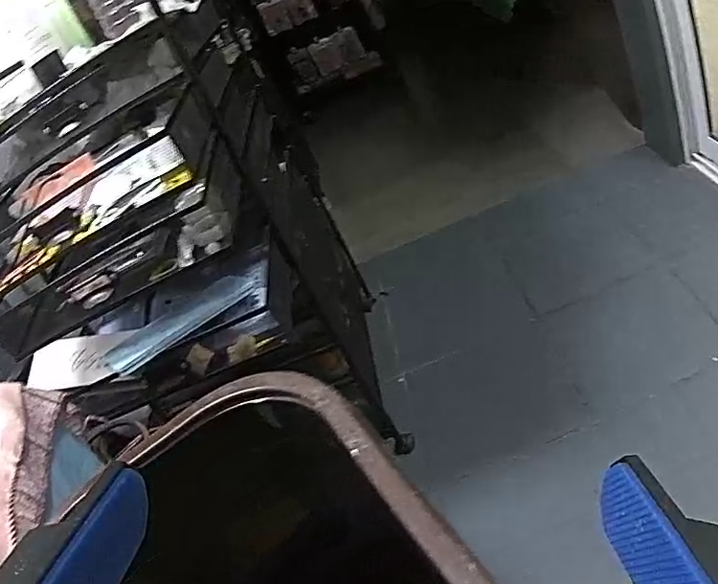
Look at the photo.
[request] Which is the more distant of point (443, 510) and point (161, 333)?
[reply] point (443, 510)
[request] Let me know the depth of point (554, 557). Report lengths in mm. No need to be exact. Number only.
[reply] 762
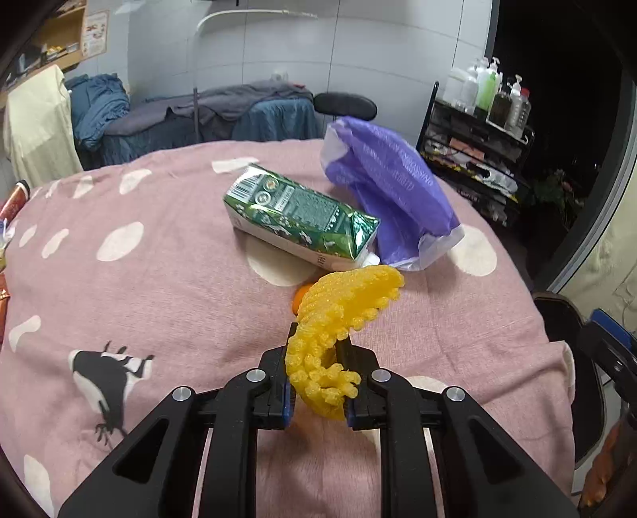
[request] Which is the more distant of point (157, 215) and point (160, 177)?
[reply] point (160, 177)
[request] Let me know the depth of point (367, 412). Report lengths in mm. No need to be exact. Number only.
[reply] 64
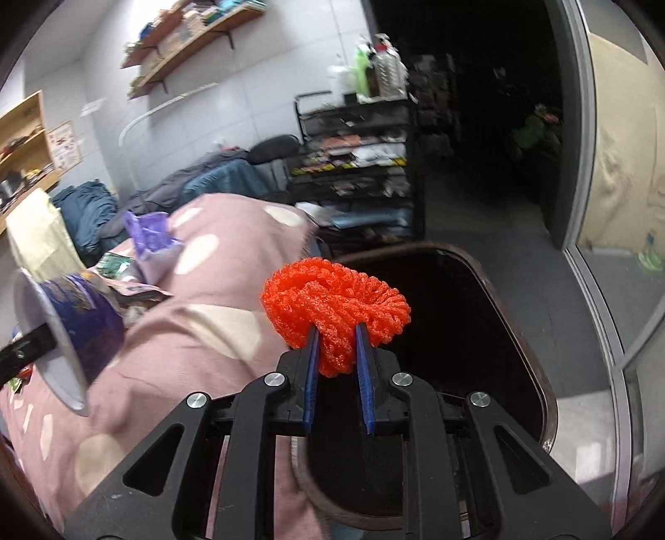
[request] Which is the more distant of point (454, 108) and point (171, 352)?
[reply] point (454, 108)
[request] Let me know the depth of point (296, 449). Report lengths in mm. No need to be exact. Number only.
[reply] 154
